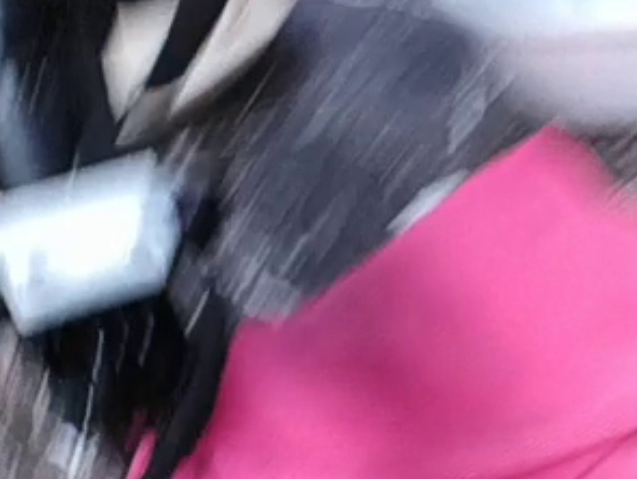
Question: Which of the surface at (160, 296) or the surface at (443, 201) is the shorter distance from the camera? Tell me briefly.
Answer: Looks like the surface at (160, 296).

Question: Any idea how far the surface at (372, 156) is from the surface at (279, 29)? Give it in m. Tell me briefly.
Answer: ~0.172 metres

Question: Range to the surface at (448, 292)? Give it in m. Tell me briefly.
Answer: 0.280 metres or so.

